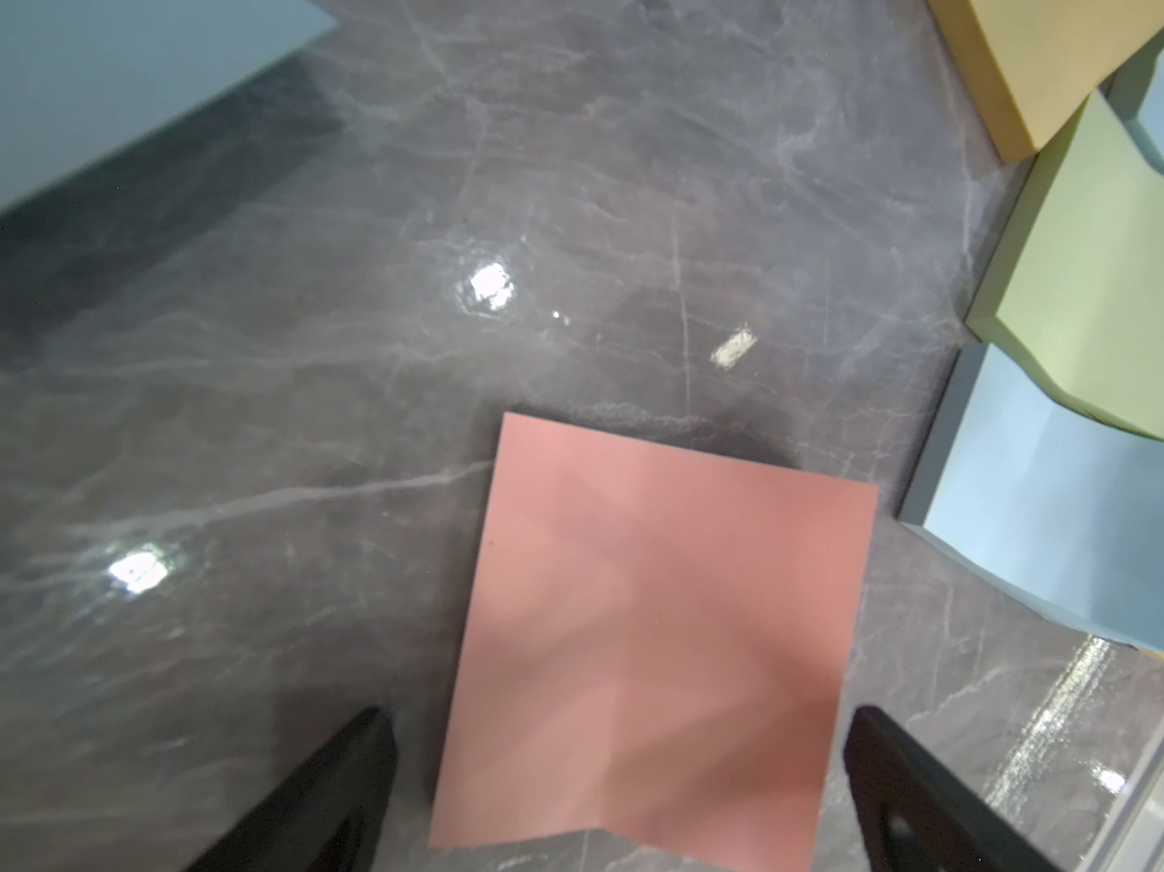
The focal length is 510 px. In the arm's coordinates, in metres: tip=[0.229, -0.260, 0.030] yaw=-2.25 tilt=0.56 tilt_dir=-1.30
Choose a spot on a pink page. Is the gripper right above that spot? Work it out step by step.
Pink page: at (666, 589)
Where the gripper would land: (619, 728)
Gap right in the image: about 0.009 m
Gap up in the image: about 0.024 m
Image right, in the arm's axes = (cos(yaw), sin(yaw)) = (cos(-2.25), sin(-2.25)) = (-0.628, -0.778)
Image up, in the arm's axes = (-sin(yaw), cos(yaw)) = (0.778, -0.628)
Move = gap right * image right + gap up * image up = 0.009 * (-0.628, -0.778) + 0.024 * (0.778, -0.628) = (0.013, -0.022) m
Target = tip + move = (0.229, -0.260) + (0.013, -0.022) = (0.242, -0.282) m
Distance to move = sqrt(0.013^2 + (-0.022)^2) = 0.026 m
Lined up (within 0.02 m)? 0.026 >= 0.02, so no
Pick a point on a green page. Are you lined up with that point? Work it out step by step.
Green page: at (1127, 270)
Where the gripper would land: (619, 728)
Gap right in the image: about 0.163 m
Gap up in the image: about 0.098 m
Image right, in the arm's axes = (cos(yaw), sin(yaw)) = (cos(-2.25), sin(-2.25)) = (-0.628, -0.778)
Image up, in the arm's axes = (-sin(yaw), cos(yaw)) = (0.778, -0.628)
Move = gap right * image right + gap up * image up = 0.163 * (-0.628, -0.778) + 0.098 * (0.778, -0.628) = (-0.026, -0.188) m
Target = tip + move = (0.229, -0.260) + (-0.026, -0.188) = (0.203, -0.448) m
Distance to move = sqrt((-0.026)^2 + (-0.188)^2) = 0.190 m
Lined up (within 0.02 m)? 0.190 >= 0.02, so no
